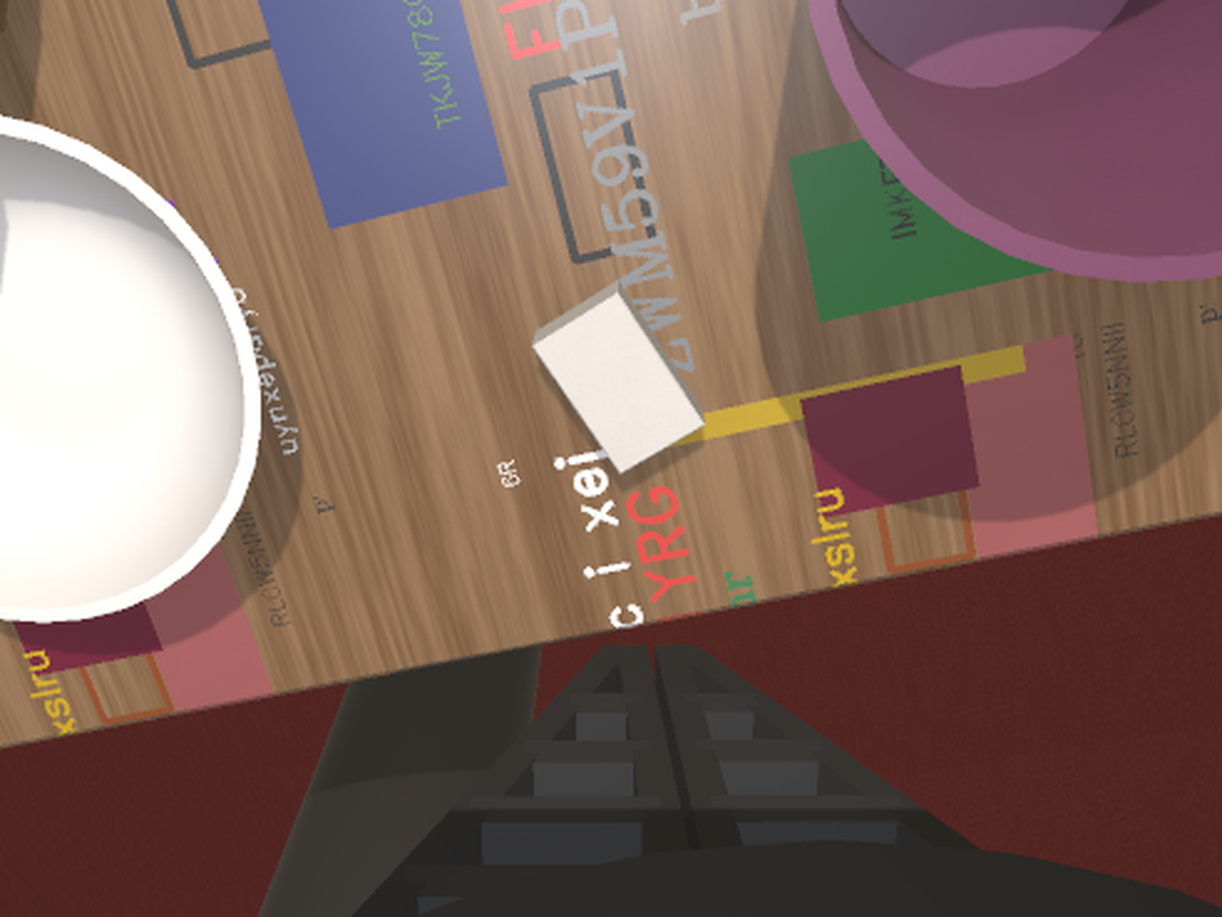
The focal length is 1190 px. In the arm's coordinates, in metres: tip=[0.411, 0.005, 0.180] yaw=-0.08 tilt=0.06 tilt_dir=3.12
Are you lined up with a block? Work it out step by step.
Block: at (619, 378)
Spot straight below the gripper: (637, 358)
Gap right in the image: about -0.003 m
Gap up in the image: about -0.004 m
Image right, in the arm's axes = (cos(yaw), sin(yaw)) = (cos(-0.08), sin(-0.08)) = (0.997, -0.080)
Image up, in the arm's axes = (-sin(yaw), cos(yaw)) = (0.080, 0.997)
Move = gap right * image right + gap up * image up = -0.003 * (0.997, -0.080) + (-0.004) * (0.080, 0.997) = (-0.003, -0.004) m
New position = tip + move = (0.411, 0.005) + (-0.003, -0.004) = (0.408, 0.001) m
Length of the move = sqrt((-0.003)^2 + (-0.004)^2) = 0.005 m
Lined up (within 0.02 m)? 0.005 < 0.02, so yes
